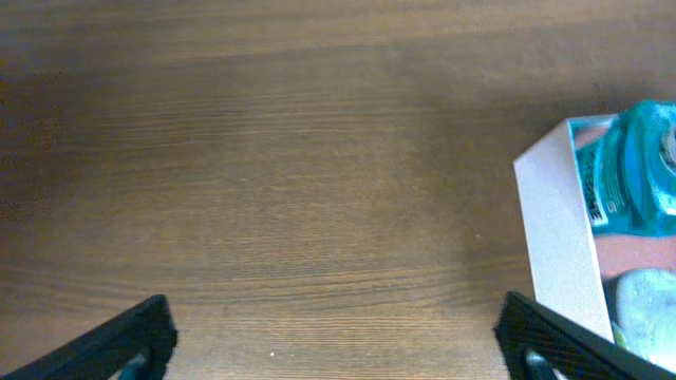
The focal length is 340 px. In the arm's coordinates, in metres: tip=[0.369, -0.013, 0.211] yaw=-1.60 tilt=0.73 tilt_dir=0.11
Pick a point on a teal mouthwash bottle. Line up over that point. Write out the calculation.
Teal mouthwash bottle: at (627, 162)
Going straight down, the gripper lands at: (366, 294)
Error right in the image: about 0.153 m
Error up in the image: about 0.074 m
Image right, in the arm's axes = (cos(yaw), sin(yaw)) = (cos(-1.60), sin(-1.60)) = (-0.029, -1.000)
Image up, in the arm's axes = (-sin(yaw), cos(yaw)) = (1.000, -0.029)
Move = error right * image right + error up * image up = 0.153 * (-0.029, -1.000) + 0.074 * (1.000, -0.029) = (0.070, -0.155) m
Goal = tip + move = (0.369, -0.013) + (0.070, -0.155) = (0.439, -0.168) m
Length of the move = sqrt(0.070^2 + (-0.155)^2) = 0.170 m
Lined up already (within 0.02 m)? 0.170 >= 0.02, so no
